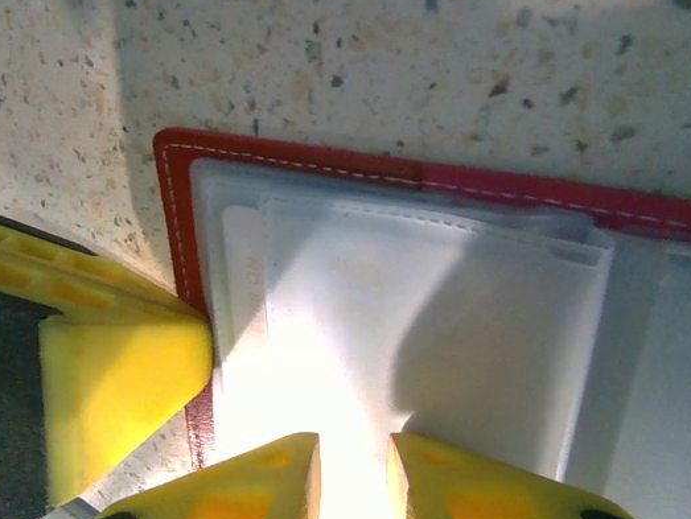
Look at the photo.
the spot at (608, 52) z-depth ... 6 cm
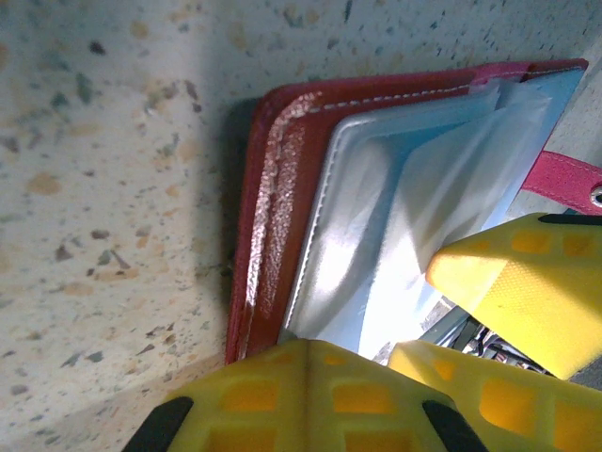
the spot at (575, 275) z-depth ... 10 cm
